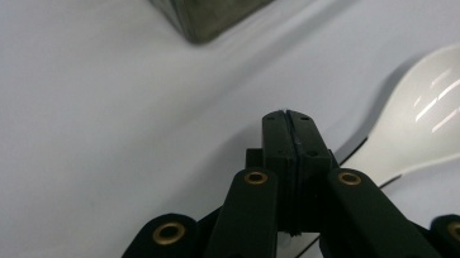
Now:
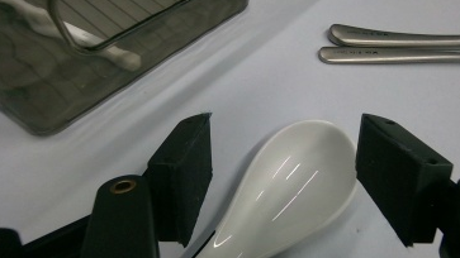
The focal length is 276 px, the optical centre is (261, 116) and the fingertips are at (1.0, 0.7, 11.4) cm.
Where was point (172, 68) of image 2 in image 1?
out of view
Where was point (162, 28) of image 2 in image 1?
out of view
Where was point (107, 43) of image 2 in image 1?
out of view
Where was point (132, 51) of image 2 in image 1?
out of view
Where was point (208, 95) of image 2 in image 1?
[344, 20]
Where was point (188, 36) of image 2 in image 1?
out of view
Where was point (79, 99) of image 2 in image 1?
[232, 10]
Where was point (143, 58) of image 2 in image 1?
out of view
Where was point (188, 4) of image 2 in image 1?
out of view
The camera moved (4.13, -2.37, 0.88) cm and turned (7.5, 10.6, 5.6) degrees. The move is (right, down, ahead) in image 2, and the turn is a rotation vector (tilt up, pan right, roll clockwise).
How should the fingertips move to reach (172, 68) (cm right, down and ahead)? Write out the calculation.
Match in image 1: out of view, so can't triangulate
Depth by eye: about 16.0 cm
Right of the camera = (x - centre x) * depth / focal length = (172 - 261) * 16.0 / 276 = -5.2 cm
Down from the camera = (y - centre y) * depth / focal length = (68 - 116) * 16.0 / 276 = -2.8 cm
From the fingertips = (right, down, depth) - fingertips = (-5.2, -2.8, 16.0) - (1.0, 0.7, 11.4) = (-6.2, -3.5, 4.6) cm
Would closing now pinch that exact spot? no
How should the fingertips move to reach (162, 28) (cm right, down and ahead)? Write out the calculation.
Match in image 1: out of view, so can't triangulate
Depth by eye: about 14.3 cm
Right of the camera = (x - centre x) * depth / focal length = (162 - 261) * 14.3 / 276 = -5.1 cm
Down from the camera = (y - centre y) * depth / focal length = (28 - 116) * 14.3 / 276 = -4.6 cm
From the fingertips = (right, down, depth) - fingertips = (-5.1, -4.6, 14.3) - (1.0, 0.7, 11.4) = (-6.1, -5.3, 2.9) cm
Would closing now pinch that exact spot? no
